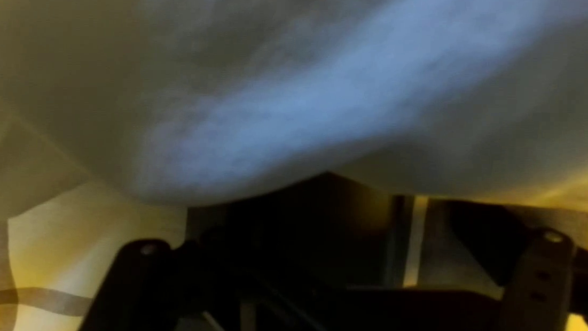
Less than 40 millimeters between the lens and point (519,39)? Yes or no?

No

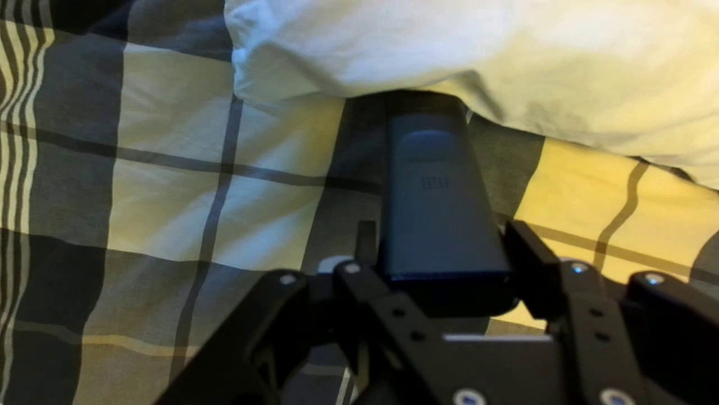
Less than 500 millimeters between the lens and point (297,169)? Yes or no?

Yes

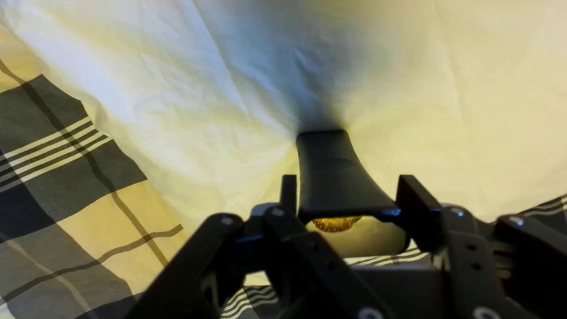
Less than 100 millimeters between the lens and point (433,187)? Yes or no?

No

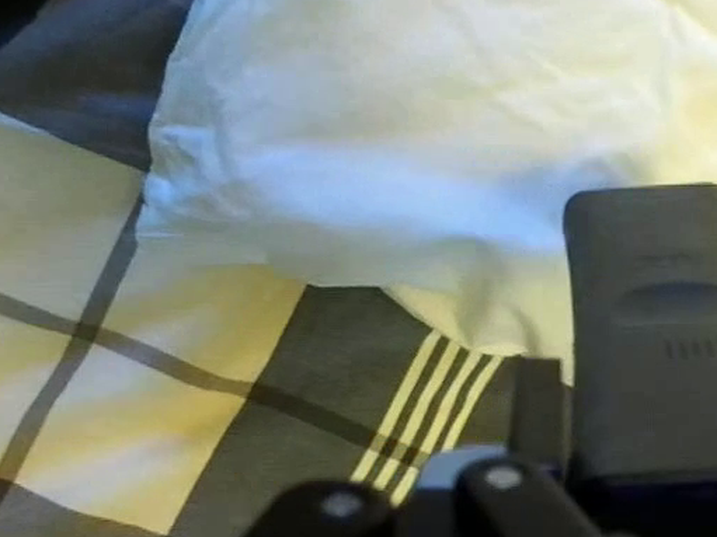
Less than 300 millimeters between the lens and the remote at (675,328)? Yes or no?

Yes

